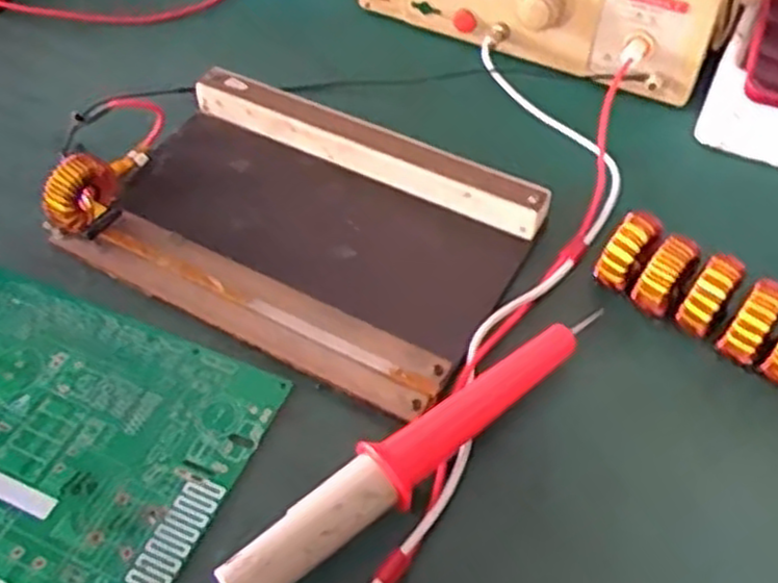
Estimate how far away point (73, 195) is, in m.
0.517
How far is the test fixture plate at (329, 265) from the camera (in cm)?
55.2
